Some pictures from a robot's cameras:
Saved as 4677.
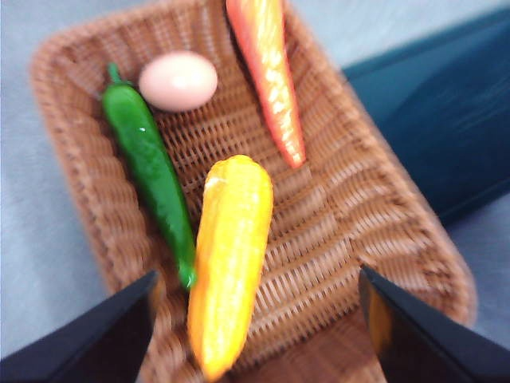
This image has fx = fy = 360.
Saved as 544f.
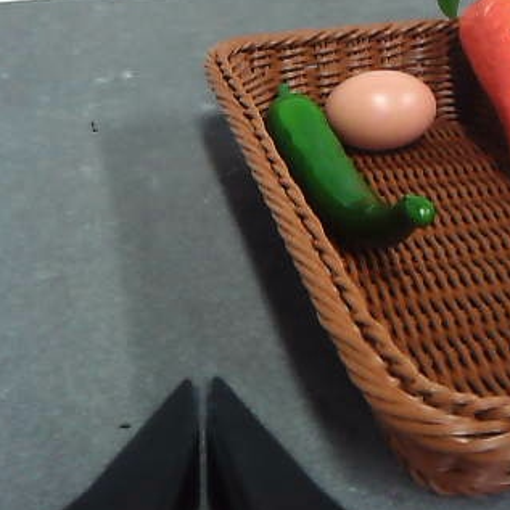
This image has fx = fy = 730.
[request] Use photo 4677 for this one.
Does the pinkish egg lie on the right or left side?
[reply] Left.
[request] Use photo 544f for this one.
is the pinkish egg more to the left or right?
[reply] Right.
